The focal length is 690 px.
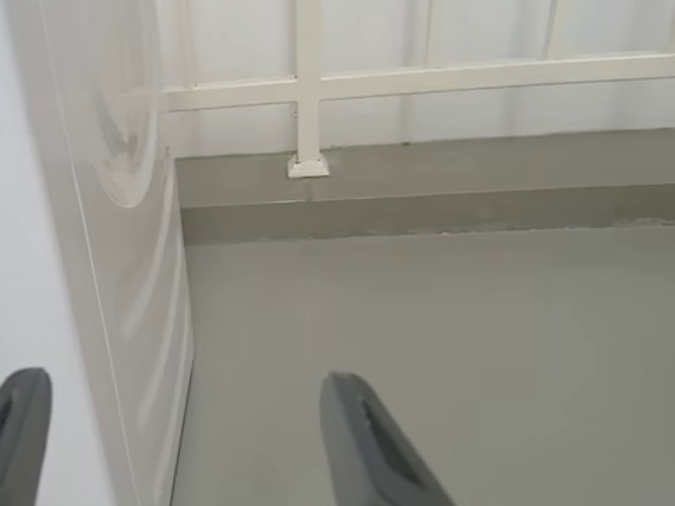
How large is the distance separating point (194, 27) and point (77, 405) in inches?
33.17

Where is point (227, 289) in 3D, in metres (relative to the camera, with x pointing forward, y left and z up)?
(1.012, 0.159, -0.054)

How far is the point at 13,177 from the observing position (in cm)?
32.0

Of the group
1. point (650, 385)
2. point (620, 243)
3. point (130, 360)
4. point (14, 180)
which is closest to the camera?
point (14, 180)

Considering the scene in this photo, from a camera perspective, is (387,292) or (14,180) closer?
(14,180)

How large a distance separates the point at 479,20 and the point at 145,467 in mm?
894

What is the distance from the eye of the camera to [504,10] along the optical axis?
3.786ft

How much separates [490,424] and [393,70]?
624mm

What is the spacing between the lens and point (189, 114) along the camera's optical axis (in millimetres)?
1159

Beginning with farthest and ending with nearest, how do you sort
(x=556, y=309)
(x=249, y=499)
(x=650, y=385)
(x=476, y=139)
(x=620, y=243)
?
(x=476, y=139) > (x=620, y=243) > (x=556, y=309) > (x=650, y=385) > (x=249, y=499)

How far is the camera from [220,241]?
1.130 meters

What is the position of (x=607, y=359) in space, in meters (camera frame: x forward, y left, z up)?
(0.874, -0.294, -0.121)

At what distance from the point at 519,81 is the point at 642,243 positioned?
11.68 inches

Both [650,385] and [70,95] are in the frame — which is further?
[650,385]

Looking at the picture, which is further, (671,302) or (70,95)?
(671,302)

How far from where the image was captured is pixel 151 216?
0.604 meters

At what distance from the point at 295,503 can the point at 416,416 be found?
179mm

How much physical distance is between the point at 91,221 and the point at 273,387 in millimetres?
455

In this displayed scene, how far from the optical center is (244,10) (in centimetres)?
109.5

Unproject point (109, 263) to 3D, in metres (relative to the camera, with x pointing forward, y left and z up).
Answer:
(0.438, 0.148, -0.006)

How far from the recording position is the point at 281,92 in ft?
3.672

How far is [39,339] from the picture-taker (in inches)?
14.39

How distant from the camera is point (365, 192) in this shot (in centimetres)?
113.8
